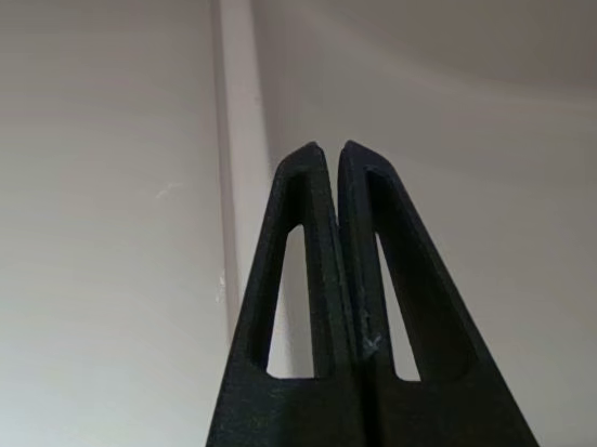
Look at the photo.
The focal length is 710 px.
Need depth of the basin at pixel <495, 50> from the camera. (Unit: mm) 463 millimeters
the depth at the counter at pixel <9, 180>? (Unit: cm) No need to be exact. 35 centimeters
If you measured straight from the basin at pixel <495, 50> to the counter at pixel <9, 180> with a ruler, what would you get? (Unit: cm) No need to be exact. 31 centimeters
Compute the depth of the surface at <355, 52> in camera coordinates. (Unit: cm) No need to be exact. 45 centimeters
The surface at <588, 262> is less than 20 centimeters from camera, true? no
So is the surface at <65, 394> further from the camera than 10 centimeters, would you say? yes
